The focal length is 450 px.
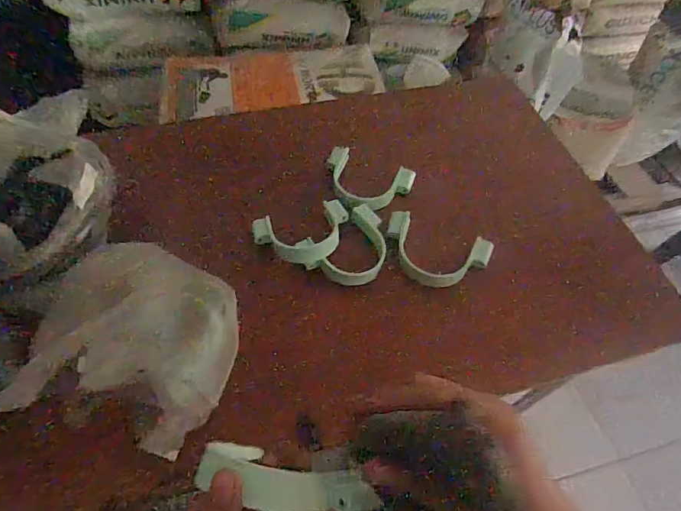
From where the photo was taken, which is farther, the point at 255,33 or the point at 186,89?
the point at 255,33

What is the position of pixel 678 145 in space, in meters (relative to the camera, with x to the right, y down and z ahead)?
(1.158, -0.378, 1.519)

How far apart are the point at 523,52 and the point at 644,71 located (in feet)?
1.979

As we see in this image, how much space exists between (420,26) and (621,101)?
79.3cm

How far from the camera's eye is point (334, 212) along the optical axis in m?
0.537

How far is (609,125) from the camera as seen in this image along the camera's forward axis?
1500 mm

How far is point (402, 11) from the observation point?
1.216 metres

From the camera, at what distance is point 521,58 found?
3.343 feet

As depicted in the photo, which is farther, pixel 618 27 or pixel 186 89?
pixel 618 27

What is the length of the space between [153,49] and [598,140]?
1.420 metres

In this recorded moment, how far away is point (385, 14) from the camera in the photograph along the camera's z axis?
1.220 meters

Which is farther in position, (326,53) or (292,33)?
(292,33)

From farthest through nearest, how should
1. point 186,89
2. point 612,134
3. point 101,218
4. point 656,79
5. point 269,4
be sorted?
point 612,134 → point 656,79 → point 269,4 → point 186,89 → point 101,218

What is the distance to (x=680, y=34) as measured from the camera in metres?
1.221

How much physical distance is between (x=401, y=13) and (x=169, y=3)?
600mm

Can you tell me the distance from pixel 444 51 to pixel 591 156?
26.44 inches

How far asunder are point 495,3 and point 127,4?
95.2 cm

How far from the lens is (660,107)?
1.354 m

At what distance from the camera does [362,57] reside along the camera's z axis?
1.056m

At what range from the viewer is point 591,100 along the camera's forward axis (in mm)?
1579

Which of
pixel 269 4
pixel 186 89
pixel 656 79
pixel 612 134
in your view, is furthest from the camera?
pixel 612 134

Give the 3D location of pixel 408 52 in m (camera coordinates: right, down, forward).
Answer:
(0.190, -0.572, 1.257)

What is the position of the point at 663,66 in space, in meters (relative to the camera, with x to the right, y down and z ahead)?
(0.935, -0.546, 1.281)
